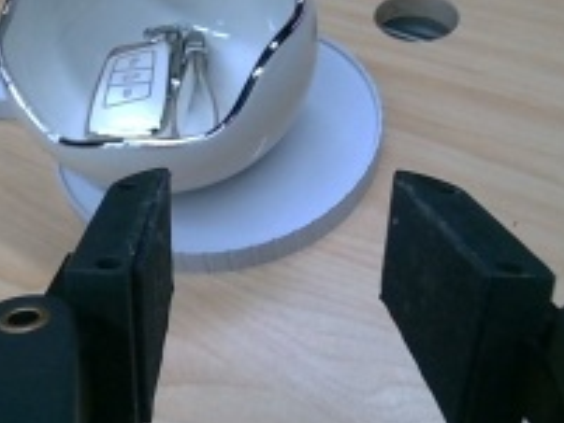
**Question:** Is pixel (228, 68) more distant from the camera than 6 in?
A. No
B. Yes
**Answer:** B

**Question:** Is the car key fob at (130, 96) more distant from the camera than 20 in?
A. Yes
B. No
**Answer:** B

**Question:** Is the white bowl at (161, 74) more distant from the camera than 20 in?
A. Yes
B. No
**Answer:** B

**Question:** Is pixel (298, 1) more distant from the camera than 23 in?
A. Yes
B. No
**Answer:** B

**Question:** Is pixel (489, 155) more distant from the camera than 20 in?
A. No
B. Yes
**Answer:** A

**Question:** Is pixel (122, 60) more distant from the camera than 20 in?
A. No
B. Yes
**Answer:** A

